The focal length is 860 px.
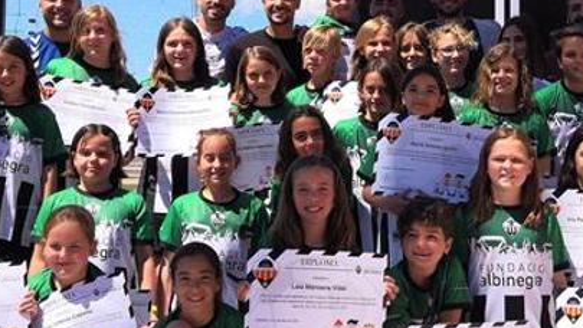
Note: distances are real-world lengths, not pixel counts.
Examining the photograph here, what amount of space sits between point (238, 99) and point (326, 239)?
1087 millimetres

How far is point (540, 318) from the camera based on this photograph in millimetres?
3914

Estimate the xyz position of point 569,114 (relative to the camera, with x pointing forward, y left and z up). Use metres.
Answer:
(4.51, -1.48, 0.26)

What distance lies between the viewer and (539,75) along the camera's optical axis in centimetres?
528

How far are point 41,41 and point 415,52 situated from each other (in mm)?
2288

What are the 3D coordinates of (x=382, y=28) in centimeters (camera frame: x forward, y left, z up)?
(477, -51, 75)

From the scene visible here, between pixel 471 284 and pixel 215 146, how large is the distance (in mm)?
1372

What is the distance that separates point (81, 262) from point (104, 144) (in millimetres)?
724

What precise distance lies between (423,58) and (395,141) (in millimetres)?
671

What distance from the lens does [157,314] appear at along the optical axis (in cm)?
446

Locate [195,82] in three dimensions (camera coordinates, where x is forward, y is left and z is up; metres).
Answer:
(4.70, 0.52, 0.44)

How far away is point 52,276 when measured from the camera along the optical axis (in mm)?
3874

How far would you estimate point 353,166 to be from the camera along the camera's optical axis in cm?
447

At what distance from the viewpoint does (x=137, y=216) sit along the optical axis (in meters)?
4.36

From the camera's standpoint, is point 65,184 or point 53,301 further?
point 65,184

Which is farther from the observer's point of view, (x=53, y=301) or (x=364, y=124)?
(x=364, y=124)

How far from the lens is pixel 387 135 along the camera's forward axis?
4.20m

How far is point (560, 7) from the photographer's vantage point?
25.0 ft

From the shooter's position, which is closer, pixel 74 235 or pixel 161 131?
pixel 74 235

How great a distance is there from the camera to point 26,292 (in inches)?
147

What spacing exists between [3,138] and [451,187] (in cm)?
228
